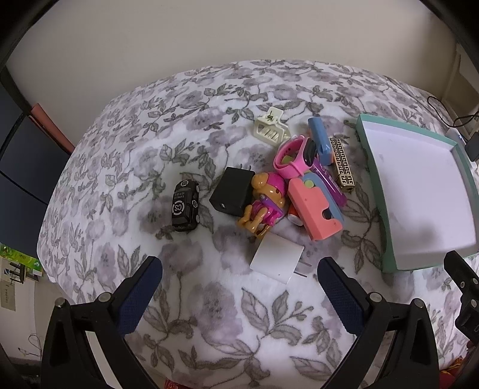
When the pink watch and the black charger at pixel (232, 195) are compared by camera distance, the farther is the black charger.
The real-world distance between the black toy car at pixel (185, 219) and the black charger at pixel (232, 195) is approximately 62 millimetres.
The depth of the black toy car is 210 millimetres.
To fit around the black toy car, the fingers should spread 33 millimetres.
